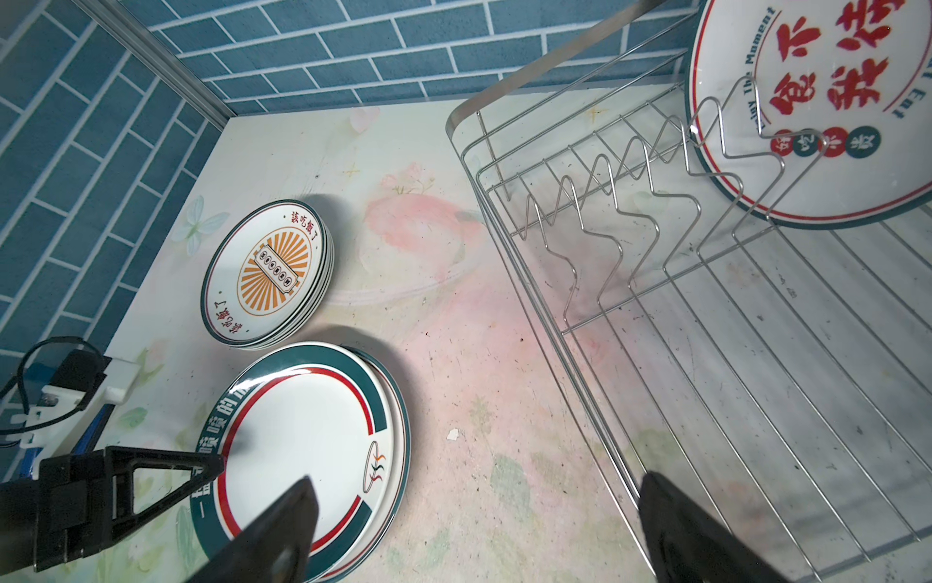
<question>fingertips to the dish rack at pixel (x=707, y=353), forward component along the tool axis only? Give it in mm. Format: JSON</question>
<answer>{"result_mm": 165}</answer>
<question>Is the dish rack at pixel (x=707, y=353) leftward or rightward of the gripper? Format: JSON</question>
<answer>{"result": "right"}</answer>
